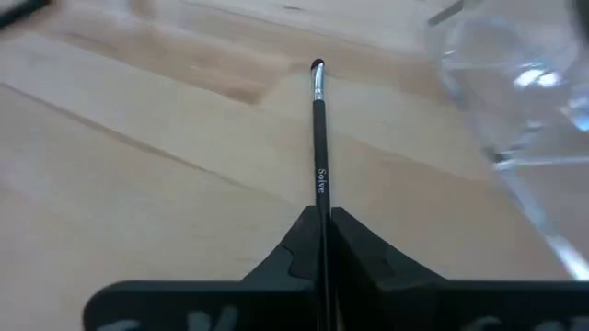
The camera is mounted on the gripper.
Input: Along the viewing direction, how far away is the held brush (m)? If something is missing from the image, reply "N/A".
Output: 0.119 meters
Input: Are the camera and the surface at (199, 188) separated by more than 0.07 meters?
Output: yep
